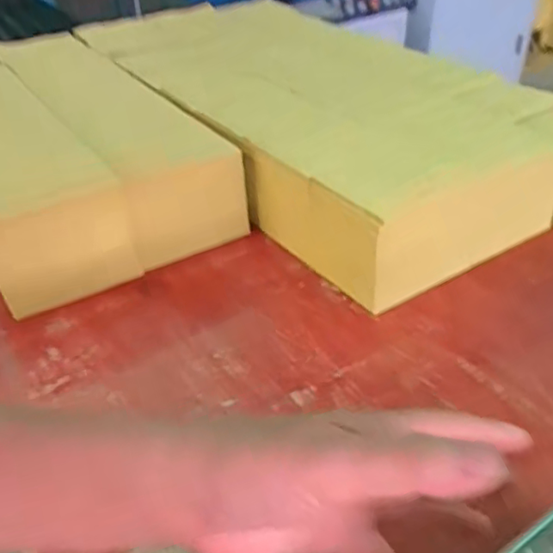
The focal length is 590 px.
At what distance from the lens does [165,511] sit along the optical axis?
0.810 ft

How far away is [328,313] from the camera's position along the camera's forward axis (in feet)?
2.210

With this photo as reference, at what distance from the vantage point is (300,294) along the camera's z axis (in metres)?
0.694

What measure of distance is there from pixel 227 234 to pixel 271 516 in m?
0.584

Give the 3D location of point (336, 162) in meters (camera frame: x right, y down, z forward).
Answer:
(0.072, -0.137, 0.714)

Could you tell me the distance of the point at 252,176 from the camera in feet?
2.520

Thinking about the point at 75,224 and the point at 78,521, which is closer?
the point at 78,521

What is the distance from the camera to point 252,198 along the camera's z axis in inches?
30.63

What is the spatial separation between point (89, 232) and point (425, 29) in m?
2.166

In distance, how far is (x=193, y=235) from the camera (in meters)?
0.769

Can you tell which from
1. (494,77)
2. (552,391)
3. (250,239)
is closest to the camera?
(552,391)

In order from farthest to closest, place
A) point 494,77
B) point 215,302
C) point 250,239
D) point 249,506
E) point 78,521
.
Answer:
point 494,77 → point 250,239 → point 215,302 → point 78,521 → point 249,506

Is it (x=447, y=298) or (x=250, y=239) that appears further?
(x=250, y=239)

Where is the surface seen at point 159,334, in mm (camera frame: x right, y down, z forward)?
(-129, 63, 649)

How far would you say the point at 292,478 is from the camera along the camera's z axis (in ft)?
0.731

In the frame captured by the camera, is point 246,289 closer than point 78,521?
No

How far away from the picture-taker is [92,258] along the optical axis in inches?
28.48

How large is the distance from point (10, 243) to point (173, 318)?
212 mm

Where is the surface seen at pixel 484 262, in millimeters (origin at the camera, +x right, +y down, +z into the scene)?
(263, -18, 763)

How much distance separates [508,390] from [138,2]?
7.185 ft

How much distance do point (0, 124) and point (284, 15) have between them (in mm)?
644

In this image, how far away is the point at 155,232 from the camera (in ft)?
2.414

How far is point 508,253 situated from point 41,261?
58.7cm
